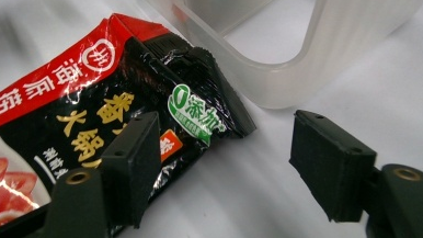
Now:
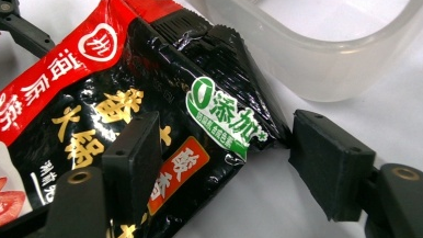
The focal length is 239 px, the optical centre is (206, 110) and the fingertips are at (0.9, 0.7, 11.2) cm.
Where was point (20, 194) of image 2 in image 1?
[30, 174]
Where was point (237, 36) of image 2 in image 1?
[210, 56]
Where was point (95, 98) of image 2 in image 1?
[94, 100]
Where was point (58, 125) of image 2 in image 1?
[64, 123]
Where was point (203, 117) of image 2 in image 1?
[179, 115]
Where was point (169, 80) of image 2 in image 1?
[155, 87]
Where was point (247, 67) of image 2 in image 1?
[216, 79]
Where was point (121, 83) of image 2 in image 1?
[116, 89]
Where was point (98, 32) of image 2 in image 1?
[98, 45]
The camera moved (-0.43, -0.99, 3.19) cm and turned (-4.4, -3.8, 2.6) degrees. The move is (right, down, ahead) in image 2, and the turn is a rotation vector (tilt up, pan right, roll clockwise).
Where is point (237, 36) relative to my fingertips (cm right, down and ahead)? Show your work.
Match in image 1: (210, 56)
Lens distortion: small
Without the rotation = (210, 56) rotated by (4.4, 3.8, -2.6) degrees = (223, 36)
Disparity in x = 223 - 237 = -14 px
Pixels from centre = 223 - 206 = 17 px
Depth = (focal length * move right - pixels from centre * move ahead) / disparity = (239 * (-0.43) - 17 * 3.19) / (-14) = (-102.77 - 54.23) / (-14) = -157 / (-14) = 11.2 cm
Right of the camera = (x - centre x) * depth / focal length = (237 - 206) * 11.2 / 239 = 1.5 cm
Down from the camera = (y - centre y) * depth / focal length = (36 - 110) * 11.2 / 239 = -3.5 cm
Offset = (right, down, depth) - fingertips = (1.5, -3.5, 11.2) - (0.9, 0.7, 11.2) = (0.6, -4.2, 0.0) cm
If I closed now, would that point be between the fingertips? no
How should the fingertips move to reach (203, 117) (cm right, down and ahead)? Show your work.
Match in image 1: (179, 115)
Lens distortion: small
Without the rotation = (179, 115) rotated by (4.4, 3.8, -2.6) degrees = (195, 98)
Disparity in y = 98 - 117 = -19 px
Pixels from centre = 98 - 110 = -12 px
Depth = (focal length * move down - pixels from centre * move ahead) / disparity = (239 * (-0.99) - (-12) * 3.19) / (-19) = (-236.61 - (-38.28)) / (-19) = -198.33 / (-19) = 10.4 cm
Right of the camera = (x - centre x) * depth / focal length = (203 - 206) * 10.4 / 239 = -0.1 cm
Down from the camera = (y - centre y) * depth / focal length = (117 - 110) * 10.4 / 239 = 0.3 cm
Offset = (right, down, depth) - fingertips = (-0.1, 0.3, 10.4) - (0.9, 0.7, 11.2) = (-1.0, -0.4, -0.8) cm
If I closed now, would that point be between the fingertips? yes
